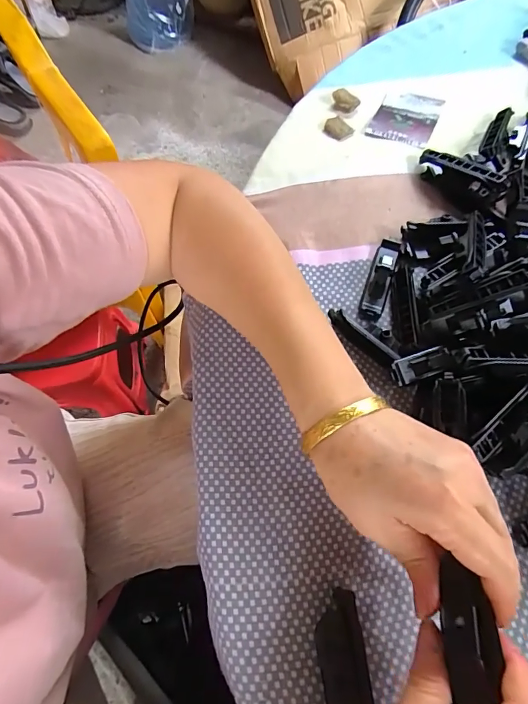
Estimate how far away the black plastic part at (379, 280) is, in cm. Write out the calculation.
Edges: (391, 240), (366, 319)
Physical size ≈ 6.6 cm
Size in the image = √((391 − 366)² + (319 − 240)²) = 83 px
Focal length ≈ 410 px
Distance = focal length × physical size ÷ size in the image = 410 × 6.6 ÷ 83 = 32.6 cm
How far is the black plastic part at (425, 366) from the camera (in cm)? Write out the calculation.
Edges: (392, 376), (450, 356)
Physical size ≈ 4.2 cm
Size in the image = √((450 − 392)² + (376 − 356)²) = 61 px
Distance = focal length × physical size ÷ size in the image = 410 × 4.2 ÷ 61 = 28.2 cm
